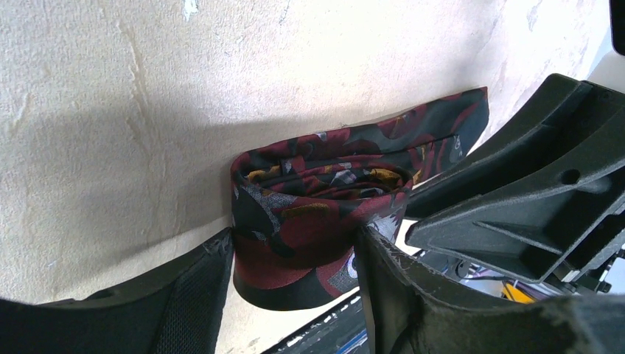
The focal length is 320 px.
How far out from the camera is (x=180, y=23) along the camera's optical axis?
4.52 inches

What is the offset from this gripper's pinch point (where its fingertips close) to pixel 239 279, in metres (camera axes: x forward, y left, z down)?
(0.004, 0.029, 0.023)

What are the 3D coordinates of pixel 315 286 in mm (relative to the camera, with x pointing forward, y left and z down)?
(148, 1, 50)

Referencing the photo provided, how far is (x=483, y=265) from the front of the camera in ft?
0.575

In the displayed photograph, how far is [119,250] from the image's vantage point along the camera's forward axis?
0.133 m

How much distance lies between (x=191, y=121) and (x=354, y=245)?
0.090 metres

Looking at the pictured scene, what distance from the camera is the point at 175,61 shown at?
0.390 ft

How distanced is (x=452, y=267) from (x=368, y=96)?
0.346 metres

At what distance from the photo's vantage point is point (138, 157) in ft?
0.406

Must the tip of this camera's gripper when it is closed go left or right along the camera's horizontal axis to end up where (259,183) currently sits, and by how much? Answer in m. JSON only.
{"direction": "left", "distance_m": 0.019}

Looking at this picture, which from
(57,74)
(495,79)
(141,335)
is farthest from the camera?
(495,79)

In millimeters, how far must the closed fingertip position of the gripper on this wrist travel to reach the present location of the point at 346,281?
35

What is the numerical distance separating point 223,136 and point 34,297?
3.73 inches

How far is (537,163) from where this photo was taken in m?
0.185

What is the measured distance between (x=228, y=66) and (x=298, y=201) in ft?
0.210

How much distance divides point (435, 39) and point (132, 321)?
0.235m

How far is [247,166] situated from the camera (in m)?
0.151

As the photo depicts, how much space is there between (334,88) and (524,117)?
4.28 inches

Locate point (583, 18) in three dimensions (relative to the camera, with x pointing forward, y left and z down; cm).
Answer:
(41.6, -35.3, -21.4)

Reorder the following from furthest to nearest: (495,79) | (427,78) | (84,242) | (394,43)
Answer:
(495,79), (427,78), (394,43), (84,242)

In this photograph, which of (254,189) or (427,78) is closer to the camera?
(254,189)

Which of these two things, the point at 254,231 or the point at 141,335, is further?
the point at 254,231

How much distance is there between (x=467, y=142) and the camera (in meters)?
0.305

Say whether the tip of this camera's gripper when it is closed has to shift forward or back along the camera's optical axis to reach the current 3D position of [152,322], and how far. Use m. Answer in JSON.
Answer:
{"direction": "back", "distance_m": 0.076}

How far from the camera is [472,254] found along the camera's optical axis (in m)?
0.176

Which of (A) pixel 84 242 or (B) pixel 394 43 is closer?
(A) pixel 84 242

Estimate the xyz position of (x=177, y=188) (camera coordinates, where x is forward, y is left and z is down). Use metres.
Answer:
(0.140, 0.062, 0.004)
